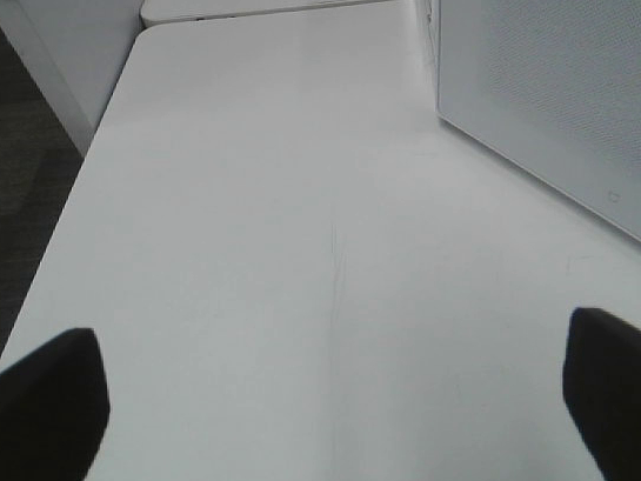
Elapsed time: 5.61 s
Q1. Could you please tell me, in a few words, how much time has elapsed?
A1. 5.61 s

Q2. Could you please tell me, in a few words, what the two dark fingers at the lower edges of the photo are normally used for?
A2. Gripping and holding objects

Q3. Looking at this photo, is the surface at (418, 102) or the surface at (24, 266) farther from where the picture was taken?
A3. surface at (24, 266)

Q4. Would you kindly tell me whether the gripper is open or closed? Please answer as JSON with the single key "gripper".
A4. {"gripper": "open"}

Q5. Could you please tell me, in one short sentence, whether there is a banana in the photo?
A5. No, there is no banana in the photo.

